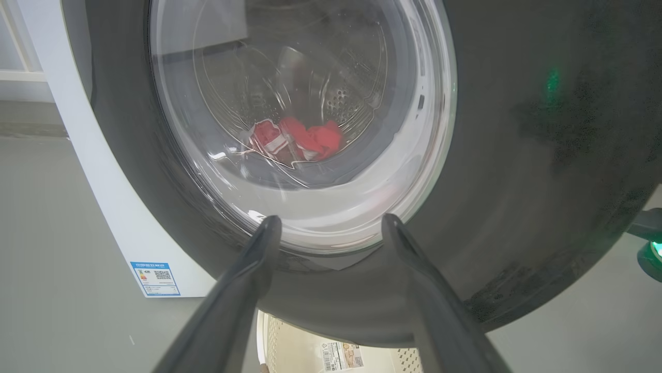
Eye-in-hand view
What depth does the camera see the spot at 81,115 at?
A. 52.3 centimetres B. 11.9 centimetres C. 19.5 centimetres D. 32.0 centimetres
D.
Compute the depth of the spot at 59,154 in camera coordinates.
A. 92.6 centimetres B. 46.9 centimetres C. 23.7 centimetres D. 182.9 centimetres
A.
How much distance lies between the spot at 81,115 and the spot at 558,309, point to point?
A. 108.0 centimetres B. 68.2 centimetres
A.
Tell me the distance from the camera to the spot at 522,353.
A. 27.5 centimetres B. 53.3 centimetres
B.
Identify the one closer to the camera: the spot at 387,357 or the spot at 558,309.
A. the spot at 387,357 B. the spot at 558,309
A.
How far does the camera sit from the spot at 150,260?
A. 47.5 centimetres B. 89.3 centimetres C. 25.2 centimetres D. 13.4 centimetres
A.
